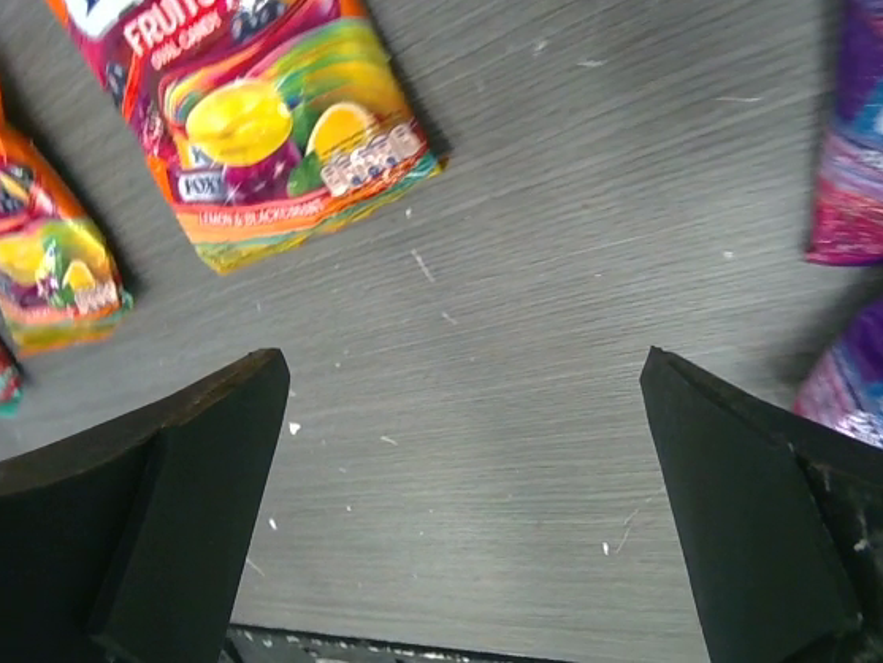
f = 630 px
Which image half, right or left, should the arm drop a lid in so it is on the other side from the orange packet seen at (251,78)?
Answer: right
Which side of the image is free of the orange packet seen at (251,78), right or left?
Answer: right
